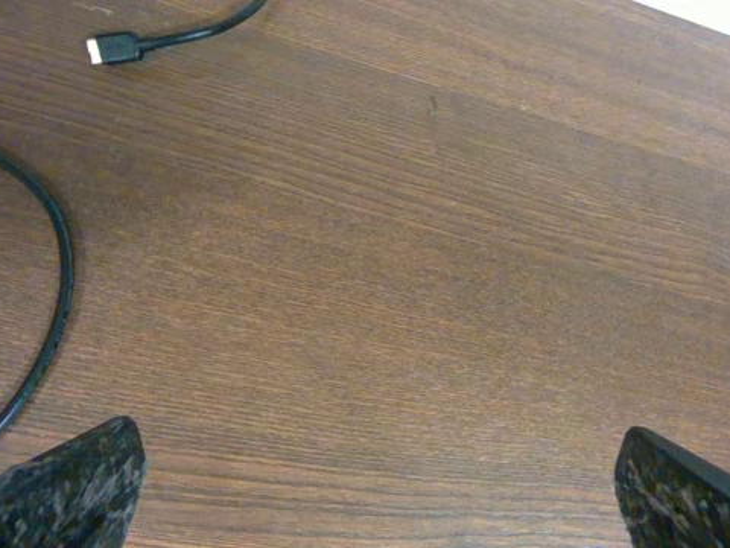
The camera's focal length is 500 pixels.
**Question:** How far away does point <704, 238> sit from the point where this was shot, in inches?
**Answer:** 12.9

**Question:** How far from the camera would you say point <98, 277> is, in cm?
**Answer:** 24.7

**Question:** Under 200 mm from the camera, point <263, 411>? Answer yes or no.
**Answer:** No

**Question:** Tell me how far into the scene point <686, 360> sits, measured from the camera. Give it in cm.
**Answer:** 29.4

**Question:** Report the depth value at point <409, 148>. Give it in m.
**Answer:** 0.305

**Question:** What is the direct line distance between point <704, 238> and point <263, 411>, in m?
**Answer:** 0.311

